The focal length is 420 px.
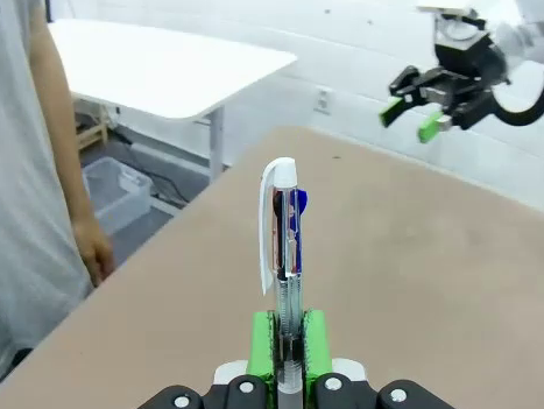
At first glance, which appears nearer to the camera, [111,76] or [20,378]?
[20,378]

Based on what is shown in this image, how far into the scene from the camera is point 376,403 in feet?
0.321

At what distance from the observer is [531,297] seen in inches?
19.86

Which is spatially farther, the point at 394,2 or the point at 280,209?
the point at 394,2

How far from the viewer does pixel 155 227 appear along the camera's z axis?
5.728ft

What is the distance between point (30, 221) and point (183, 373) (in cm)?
29.1

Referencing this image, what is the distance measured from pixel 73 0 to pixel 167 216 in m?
1.456

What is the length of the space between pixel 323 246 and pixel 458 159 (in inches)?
48.41

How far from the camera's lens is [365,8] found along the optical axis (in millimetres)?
1459

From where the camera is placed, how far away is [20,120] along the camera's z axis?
461 millimetres

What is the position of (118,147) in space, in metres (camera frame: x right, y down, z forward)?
(-0.871, -0.330, 2.281)

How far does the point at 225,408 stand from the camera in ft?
0.322

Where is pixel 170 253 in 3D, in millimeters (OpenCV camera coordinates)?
(-129, 61, 523)

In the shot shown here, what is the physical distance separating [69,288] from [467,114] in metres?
0.586

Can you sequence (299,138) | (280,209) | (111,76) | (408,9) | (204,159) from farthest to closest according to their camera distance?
1. (204,159)
2. (408,9)
3. (111,76)
4. (299,138)
5. (280,209)

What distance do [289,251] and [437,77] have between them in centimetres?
46.5

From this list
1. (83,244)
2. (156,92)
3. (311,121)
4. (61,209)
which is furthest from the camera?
(311,121)

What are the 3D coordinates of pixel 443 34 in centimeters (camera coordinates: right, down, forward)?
(21.6, -21.8, 47.7)

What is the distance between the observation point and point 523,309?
487 millimetres

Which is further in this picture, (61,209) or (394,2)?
(394,2)

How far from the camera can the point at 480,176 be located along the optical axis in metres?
1.546

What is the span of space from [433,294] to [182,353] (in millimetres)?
315

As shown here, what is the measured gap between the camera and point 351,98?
1674mm
